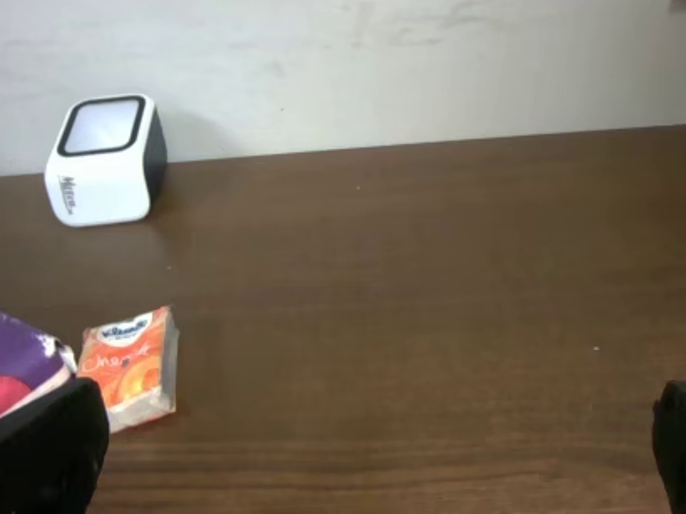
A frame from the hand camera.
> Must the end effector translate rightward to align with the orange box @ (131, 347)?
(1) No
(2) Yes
(1)
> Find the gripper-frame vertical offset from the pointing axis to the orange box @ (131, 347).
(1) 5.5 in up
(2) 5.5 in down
(2)
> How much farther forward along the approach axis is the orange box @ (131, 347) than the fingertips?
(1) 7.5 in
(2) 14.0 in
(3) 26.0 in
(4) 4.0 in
(1)
